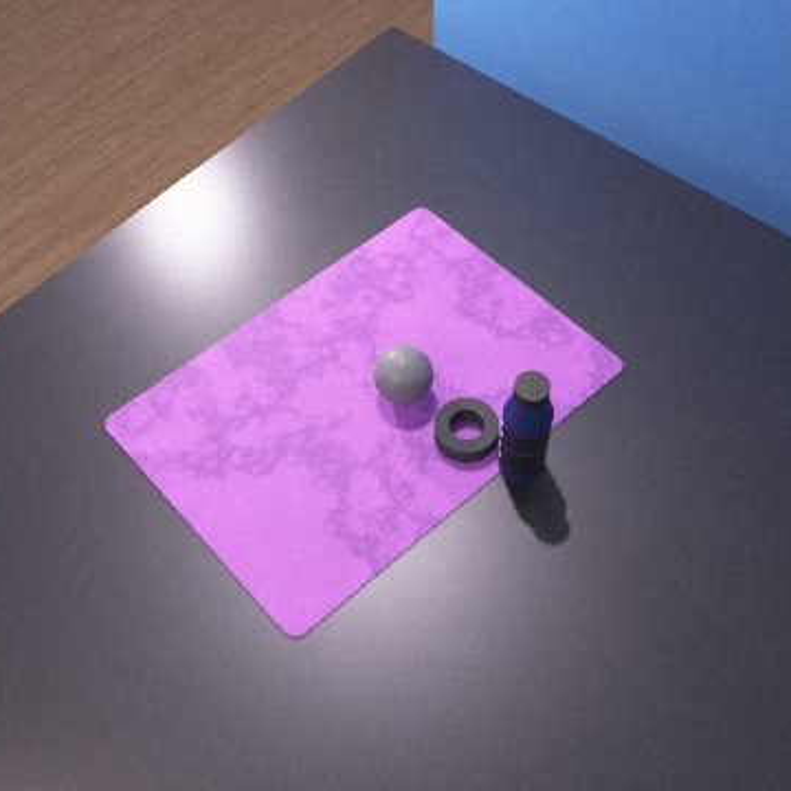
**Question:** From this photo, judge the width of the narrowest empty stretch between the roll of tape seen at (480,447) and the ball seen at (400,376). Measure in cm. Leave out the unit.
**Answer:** 1.8

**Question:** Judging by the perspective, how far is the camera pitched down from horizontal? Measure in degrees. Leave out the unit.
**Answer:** 56

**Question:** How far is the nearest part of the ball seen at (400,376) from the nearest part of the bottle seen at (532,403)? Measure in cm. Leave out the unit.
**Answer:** 8.3

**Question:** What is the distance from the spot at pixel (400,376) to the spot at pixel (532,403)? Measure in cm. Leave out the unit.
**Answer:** 14.9

